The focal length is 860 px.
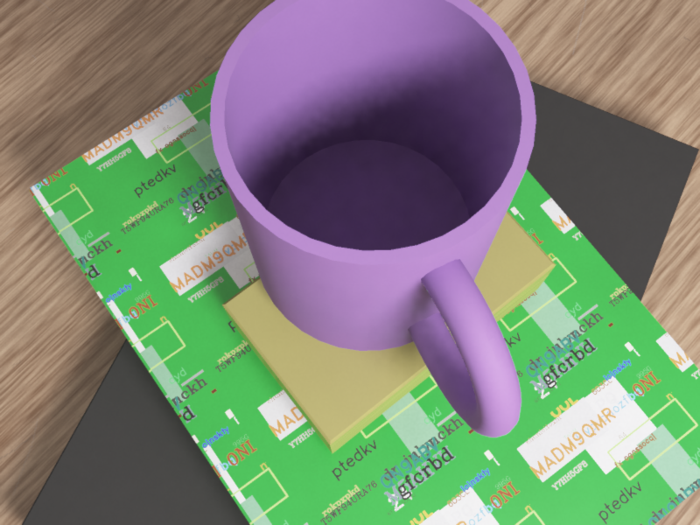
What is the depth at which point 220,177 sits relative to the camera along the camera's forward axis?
30.1cm

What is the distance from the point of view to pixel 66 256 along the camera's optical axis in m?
0.35

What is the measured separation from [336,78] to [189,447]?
14.4cm

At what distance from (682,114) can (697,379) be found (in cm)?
13.9

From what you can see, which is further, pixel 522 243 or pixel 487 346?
pixel 522 243

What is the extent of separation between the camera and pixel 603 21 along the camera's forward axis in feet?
1.26

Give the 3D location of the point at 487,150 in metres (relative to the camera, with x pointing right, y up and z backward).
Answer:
(0.036, 0.029, -0.223)

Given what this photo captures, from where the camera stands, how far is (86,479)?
298 millimetres

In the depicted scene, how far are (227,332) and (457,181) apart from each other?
9.0cm

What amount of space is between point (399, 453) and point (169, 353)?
0.08 m

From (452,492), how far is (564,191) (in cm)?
12.7

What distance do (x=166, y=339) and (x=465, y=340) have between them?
0.13 m

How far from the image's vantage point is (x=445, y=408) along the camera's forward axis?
27.7 centimetres

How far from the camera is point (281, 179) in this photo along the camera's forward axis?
0.27 meters

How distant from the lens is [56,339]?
340 mm

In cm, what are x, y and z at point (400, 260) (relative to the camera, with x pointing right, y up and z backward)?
(1.0, 0.0, -17.3)

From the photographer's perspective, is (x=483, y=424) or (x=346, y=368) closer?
(x=483, y=424)

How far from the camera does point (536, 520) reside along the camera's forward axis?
26.6 cm

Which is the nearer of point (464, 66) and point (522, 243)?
point (464, 66)

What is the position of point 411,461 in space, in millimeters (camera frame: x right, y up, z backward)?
(20, -63, -272)

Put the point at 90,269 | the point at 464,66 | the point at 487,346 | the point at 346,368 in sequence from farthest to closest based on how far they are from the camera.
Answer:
1. the point at 90,269
2. the point at 346,368
3. the point at 464,66
4. the point at 487,346

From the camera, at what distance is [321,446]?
0.896ft

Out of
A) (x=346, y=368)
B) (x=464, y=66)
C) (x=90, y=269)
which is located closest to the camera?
(x=464, y=66)
